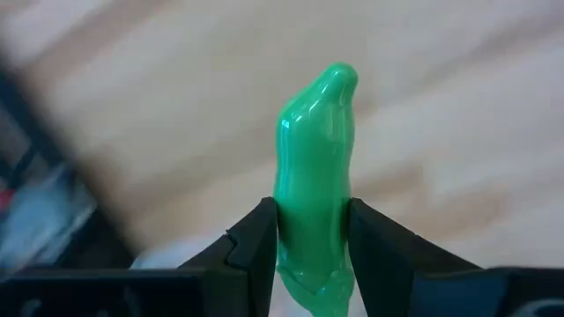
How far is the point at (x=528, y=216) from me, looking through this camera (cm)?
25

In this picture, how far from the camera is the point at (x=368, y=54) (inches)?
9

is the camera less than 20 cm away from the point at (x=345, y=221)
Yep.

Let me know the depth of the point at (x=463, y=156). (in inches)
9

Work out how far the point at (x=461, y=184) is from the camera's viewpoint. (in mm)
244

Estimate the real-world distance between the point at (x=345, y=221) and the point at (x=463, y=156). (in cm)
19

